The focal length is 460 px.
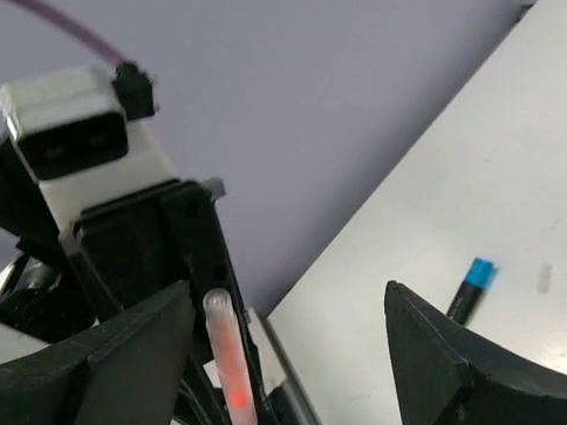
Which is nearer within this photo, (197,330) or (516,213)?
(197,330)

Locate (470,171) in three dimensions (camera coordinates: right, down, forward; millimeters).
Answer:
(264, -58, 640)

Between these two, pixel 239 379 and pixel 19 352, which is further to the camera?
pixel 19 352

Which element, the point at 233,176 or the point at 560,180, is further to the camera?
the point at 233,176

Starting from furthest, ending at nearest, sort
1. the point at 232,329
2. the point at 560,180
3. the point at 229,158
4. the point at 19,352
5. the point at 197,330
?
the point at 229,158 → the point at 560,180 → the point at 19,352 → the point at 197,330 → the point at 232,329

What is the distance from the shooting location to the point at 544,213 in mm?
517

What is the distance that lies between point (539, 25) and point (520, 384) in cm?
79.8

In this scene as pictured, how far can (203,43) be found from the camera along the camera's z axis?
2.173 ft

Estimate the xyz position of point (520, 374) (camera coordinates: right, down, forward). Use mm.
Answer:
(39, 27, 72)

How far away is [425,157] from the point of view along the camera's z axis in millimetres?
727

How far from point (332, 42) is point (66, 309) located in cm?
56.7

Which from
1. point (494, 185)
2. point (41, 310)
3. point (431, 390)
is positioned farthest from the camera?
point (494, 185)

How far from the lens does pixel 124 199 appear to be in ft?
0.70

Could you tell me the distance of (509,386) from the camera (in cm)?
6.4

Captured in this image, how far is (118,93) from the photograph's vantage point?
0.19 meters

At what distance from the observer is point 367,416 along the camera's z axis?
1.779 ft

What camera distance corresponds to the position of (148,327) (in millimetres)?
108

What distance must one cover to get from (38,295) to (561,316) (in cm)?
46.1

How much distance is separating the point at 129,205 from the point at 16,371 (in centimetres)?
13.7

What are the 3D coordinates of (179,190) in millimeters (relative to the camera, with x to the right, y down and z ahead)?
(-47, -10, 212)

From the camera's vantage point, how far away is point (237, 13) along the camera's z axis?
662 mm

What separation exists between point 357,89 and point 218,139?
0.24m

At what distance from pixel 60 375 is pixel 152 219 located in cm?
14.4
